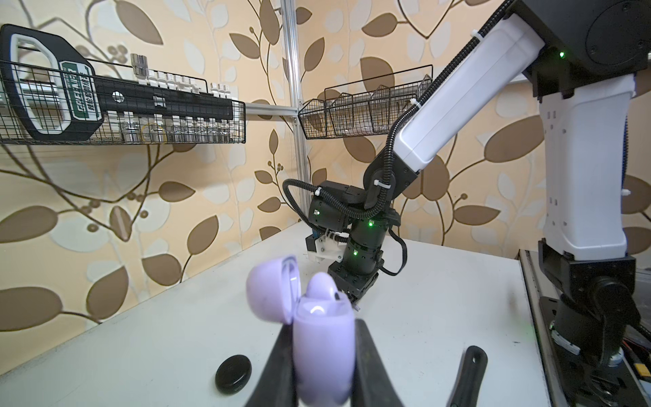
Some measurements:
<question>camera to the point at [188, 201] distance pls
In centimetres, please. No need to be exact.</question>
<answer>61</answer>
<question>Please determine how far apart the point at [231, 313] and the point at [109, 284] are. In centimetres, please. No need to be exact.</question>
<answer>28</answer>
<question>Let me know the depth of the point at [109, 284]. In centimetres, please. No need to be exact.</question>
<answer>49</answer>
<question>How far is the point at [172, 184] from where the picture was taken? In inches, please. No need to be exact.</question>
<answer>23</answer>
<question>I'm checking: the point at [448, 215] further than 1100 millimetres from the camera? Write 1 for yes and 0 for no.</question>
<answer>0</answer>
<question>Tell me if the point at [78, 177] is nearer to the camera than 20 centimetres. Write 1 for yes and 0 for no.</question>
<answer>0</answer>
